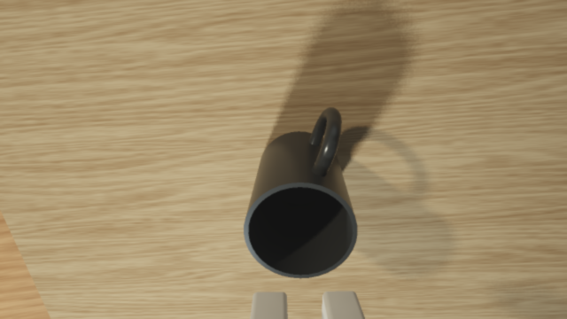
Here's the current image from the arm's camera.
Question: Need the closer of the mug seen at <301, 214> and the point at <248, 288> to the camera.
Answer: the mug seen at <301, 214>

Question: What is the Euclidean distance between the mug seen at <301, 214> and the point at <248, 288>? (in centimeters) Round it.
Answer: 12 cm

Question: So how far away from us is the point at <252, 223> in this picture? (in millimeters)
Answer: 232 mm

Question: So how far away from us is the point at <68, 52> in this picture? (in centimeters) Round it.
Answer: 27 cm

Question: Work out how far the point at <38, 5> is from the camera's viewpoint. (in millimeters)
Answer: 258 mm

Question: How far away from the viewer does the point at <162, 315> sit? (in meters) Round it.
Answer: 0.38 m

